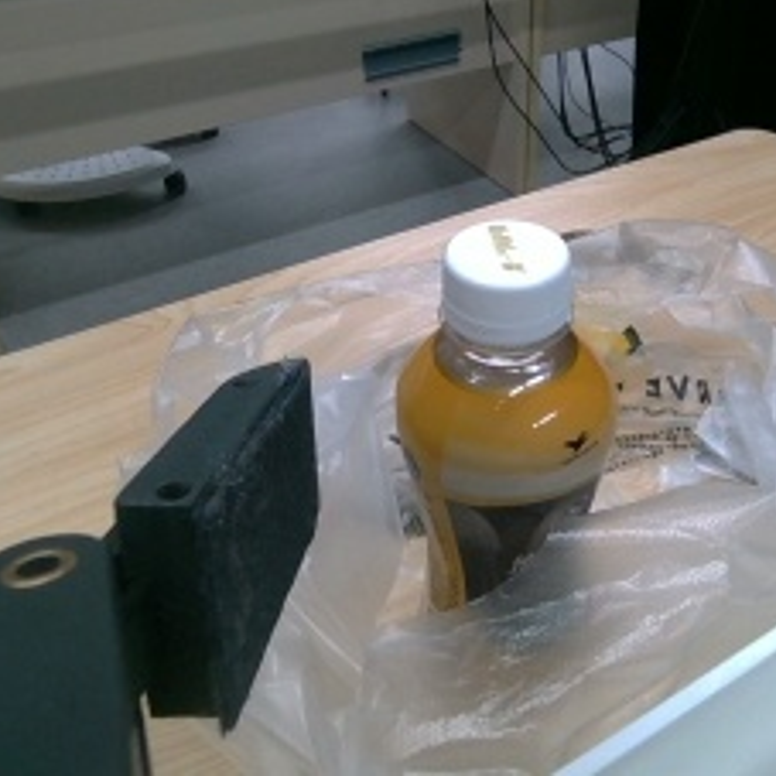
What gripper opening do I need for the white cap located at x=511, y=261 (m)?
0.029 meters
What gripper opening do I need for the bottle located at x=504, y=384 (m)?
0.056 meters
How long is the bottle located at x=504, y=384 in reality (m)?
0.084 meters
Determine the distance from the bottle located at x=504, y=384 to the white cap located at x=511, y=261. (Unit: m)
0.029 meters
